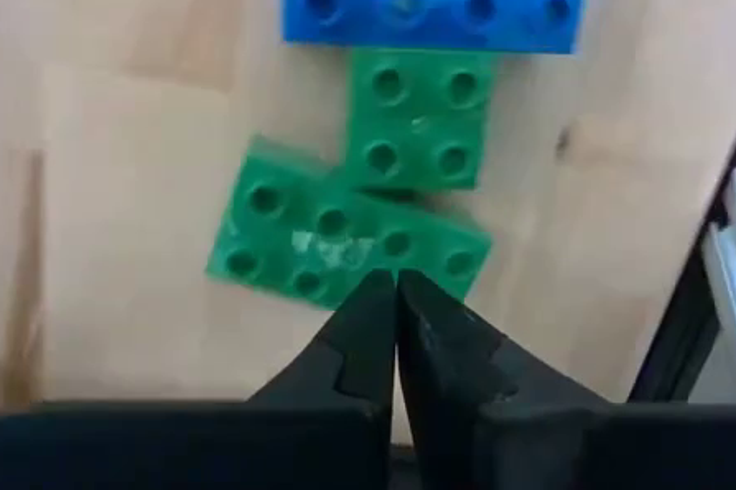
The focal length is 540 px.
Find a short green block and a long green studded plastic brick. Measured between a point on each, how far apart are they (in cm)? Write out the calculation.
Short green block: pixel (420, 91), depth ≈ 12.4 cm
Long green studded plastic brick: pixel (310, 232), depth ≈ 13.9 cm
Offset across the image ≈ 4.3 cm
Depth offset = 13.9 − 12.4 = 1.5 cm
Total distance = √(offset across the image² + depth offset²) = √(4.3² + 1.5²) = 4.6 cm
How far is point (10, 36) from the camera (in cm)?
12.6
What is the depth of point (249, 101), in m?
0.14
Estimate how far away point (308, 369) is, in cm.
6.5
